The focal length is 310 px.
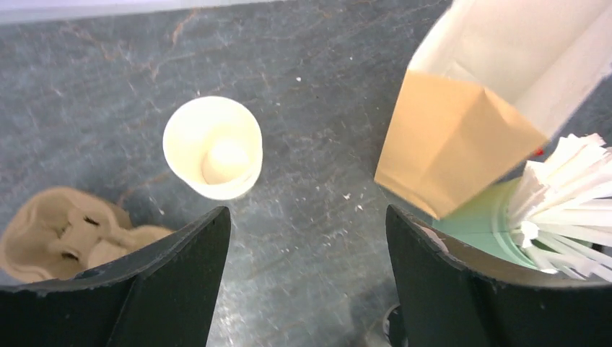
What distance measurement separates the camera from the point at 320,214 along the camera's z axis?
0.464 m

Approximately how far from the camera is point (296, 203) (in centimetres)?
46.3

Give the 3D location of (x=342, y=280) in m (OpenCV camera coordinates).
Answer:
(0.045, 0.152, 0.448)

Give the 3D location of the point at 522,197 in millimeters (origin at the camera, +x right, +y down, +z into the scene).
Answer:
(206, 23, 301)

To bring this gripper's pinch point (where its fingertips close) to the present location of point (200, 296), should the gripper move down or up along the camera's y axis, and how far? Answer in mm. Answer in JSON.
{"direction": "down", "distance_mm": 23}

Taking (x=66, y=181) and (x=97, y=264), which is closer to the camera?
(x=97, y=264)

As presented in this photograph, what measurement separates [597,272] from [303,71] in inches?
17.32

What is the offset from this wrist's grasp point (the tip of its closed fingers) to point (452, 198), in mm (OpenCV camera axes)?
(167, 9, 215)

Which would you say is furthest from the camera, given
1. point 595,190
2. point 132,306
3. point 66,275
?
point 66,275

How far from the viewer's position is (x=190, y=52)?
1.616 ft

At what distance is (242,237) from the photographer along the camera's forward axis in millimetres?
444

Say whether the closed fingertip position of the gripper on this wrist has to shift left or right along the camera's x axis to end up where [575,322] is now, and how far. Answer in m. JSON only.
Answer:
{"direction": "right", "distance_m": 0.042}

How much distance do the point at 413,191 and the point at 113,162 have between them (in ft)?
1.395

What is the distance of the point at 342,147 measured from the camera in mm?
489

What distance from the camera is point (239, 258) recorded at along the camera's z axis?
0.437 meters

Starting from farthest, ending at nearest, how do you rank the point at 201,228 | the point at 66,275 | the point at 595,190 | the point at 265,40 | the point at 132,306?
the point at 265,40
the point at 66,275
the point at 595,190
the point at 201,228
the point at 132,306

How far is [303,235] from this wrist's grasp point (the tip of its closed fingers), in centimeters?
31.3

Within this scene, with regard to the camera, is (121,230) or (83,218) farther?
(83,218)

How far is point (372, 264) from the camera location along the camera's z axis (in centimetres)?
45.7

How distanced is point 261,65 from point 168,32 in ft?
0.517

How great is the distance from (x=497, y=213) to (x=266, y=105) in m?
0.347

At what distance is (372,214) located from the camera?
47.3 centimetres

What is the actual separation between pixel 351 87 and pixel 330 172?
14.9cm

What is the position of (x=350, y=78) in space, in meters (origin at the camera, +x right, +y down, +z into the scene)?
(0.065, -0.159, 0.516)

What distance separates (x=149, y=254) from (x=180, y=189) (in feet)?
1.269

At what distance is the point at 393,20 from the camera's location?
550 mm

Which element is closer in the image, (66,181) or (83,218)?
(83,218)
